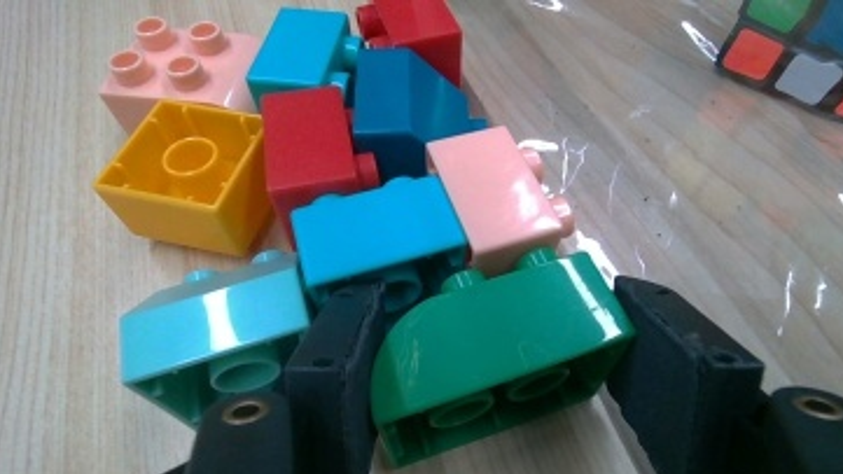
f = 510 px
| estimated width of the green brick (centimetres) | 4.1 |
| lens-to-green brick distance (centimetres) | 7.6 |
